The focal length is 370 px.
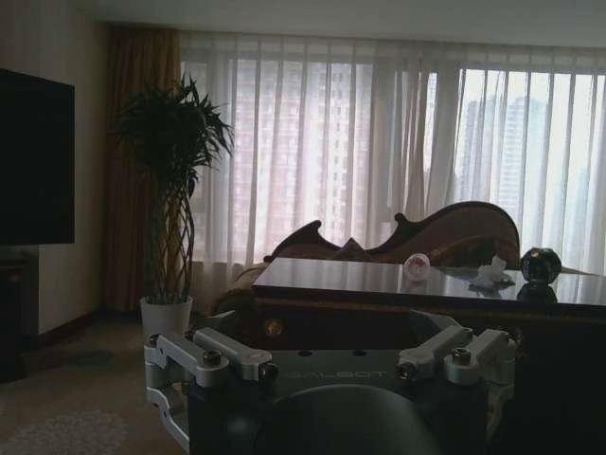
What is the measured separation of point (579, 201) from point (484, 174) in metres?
0.804

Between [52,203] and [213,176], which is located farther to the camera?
[213,176]

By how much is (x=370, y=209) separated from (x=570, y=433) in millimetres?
2292

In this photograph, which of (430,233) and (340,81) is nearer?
(430,233)

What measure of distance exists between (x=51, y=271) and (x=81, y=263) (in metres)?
0.310

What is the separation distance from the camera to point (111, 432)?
1.530m

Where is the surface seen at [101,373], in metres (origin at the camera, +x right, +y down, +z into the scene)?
(-1.118, 0.799, 2.040)

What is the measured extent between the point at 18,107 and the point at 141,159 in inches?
25.63

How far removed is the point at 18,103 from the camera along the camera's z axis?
198.0 centimetres

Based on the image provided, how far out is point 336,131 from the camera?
301.4 centimetres

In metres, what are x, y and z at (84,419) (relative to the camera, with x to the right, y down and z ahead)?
(-0.964, 0.836, 1.619)

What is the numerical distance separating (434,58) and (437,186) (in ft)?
3.364

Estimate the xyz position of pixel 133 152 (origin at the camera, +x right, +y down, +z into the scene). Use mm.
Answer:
(-1033, -471, 2244)

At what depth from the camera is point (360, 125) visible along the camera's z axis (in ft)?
9.857

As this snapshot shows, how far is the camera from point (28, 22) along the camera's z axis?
216.4 cm

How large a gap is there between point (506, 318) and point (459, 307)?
4.22 inches

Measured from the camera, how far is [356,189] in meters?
3.035

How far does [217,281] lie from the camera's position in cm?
313.8

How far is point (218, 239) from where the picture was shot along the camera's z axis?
3110 mm

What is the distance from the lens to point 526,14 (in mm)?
2269

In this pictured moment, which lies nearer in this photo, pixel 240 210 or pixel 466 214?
pixel 466 214
